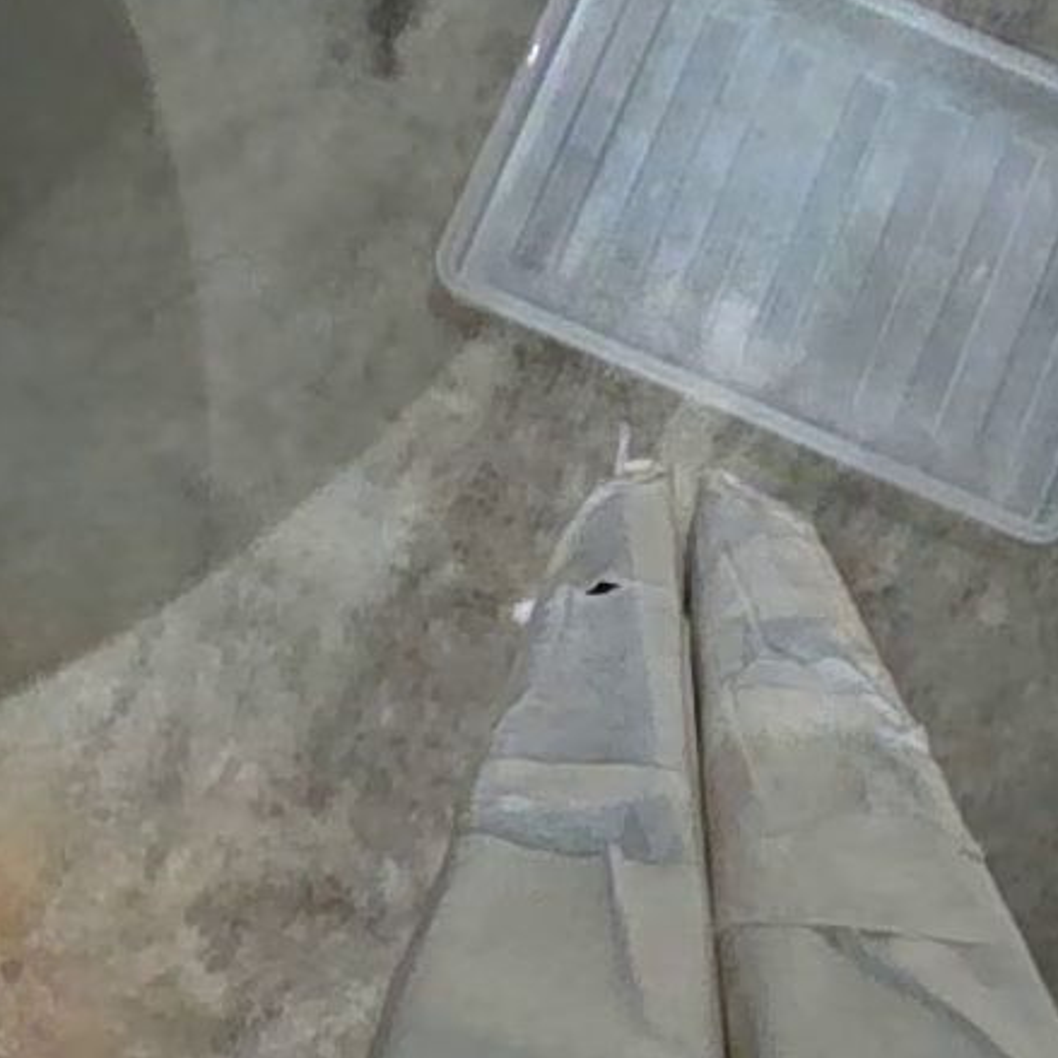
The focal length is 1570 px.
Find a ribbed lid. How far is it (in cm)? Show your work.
Position in the image: (830, 208)
Edges: (742, 418), (918, 8)
Size in the image = √((918 - 742)² + (418 - 8)²) = 446 px
Actual size ≈ 18.7 cm
Depth = focal length × actual size / size in the image = 1570 × 18.7 / 446 = 65.8 cm
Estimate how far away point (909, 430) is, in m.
0.63
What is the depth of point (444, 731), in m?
0.60
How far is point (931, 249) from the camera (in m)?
0.64
